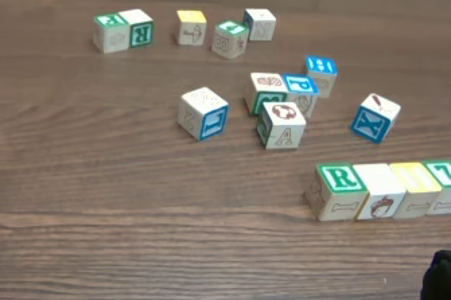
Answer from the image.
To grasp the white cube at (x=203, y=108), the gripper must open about 2 in.
